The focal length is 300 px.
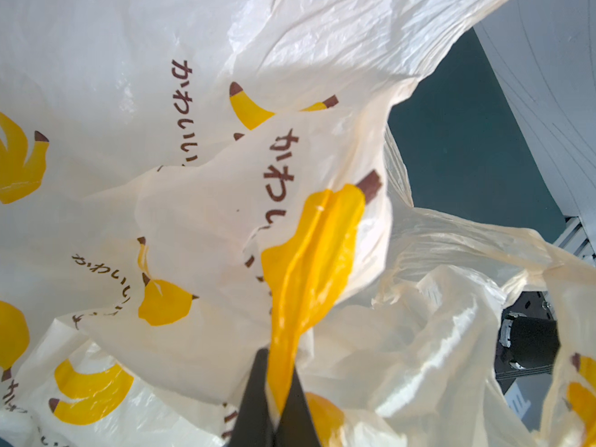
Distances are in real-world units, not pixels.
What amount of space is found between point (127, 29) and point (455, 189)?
0.460 metres

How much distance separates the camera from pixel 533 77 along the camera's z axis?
566 mm

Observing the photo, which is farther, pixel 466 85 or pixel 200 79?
pixel 466 85

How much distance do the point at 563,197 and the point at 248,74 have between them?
27.07 inches

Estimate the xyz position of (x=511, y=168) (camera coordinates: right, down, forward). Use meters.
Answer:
(0.361, -0.090, 0.545)

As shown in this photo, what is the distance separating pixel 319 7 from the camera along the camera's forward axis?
128mm

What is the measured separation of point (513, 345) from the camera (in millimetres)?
443

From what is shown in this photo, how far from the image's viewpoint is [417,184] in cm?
43.1

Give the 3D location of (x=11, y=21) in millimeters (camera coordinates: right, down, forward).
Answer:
(-132, -87, 122)

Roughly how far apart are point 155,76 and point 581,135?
70.1 cm

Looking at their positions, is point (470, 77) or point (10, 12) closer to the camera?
point (10, 12)

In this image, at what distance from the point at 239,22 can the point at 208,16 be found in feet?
0.050

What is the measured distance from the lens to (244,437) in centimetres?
6.7

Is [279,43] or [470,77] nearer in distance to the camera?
[279,43]

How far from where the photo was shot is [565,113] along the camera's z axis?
55.9 cm

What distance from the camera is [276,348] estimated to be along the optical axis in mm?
77

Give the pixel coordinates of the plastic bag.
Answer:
(123, 75)

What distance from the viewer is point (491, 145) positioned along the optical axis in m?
0.528
